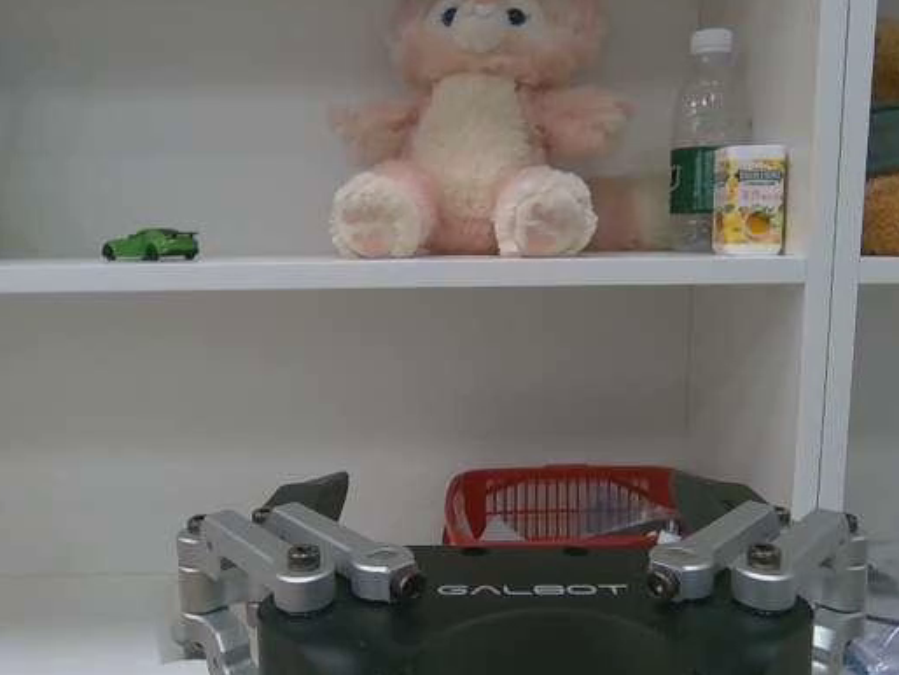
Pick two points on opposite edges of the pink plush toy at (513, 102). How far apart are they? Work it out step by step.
Physical size ~ 20.2 cm
Opposite edges: (383, 102), (625, 102)
Apparent size = 625 - 383 = 242 px
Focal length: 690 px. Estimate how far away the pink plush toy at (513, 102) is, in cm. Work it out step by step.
Depth = focal length * physical size / apparent size = 690 * 20.2 / 242 = 57.6 cm
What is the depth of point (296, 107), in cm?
67.8
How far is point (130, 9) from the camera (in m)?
0.660
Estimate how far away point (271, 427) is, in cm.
72.2
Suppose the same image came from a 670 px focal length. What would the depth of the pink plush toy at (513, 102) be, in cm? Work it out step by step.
Depth = focal length * physical size / apparent size = 670 * 20.2 / 242 = 55.9 cm
